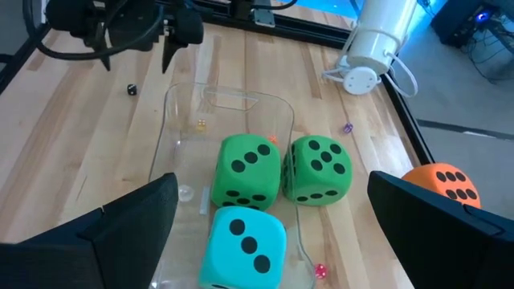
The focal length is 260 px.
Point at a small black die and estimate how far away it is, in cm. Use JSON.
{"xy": [131, 87], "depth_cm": 43.3}
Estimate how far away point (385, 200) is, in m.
0.096
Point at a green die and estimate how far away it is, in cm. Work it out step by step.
Position in the image: (246, 177)
Opposite edges: (216, 169), (279, 174)
Size in pixels = √((279 - 216)² + (174 - 169)²) = 63 px
Actual size ≈ 7.7 cm
Depth = focal length · actual size / size in pixels = 260 · 7.7 / 63 = 31.8 cm
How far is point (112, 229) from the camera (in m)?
0.065
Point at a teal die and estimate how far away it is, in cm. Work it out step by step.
Position in the image: (245, 252)
Opposite edges: (207, 245), (284, 257)
Size in pixels = √((284 - 207)² + (257 - 245)²) = 78 px
Actual size ≈ 7.8 cm
Depth = focal length · actual size / size in pixels = 260 · 7.8 / 78 = 26.0 cm
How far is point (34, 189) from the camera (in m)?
0.322
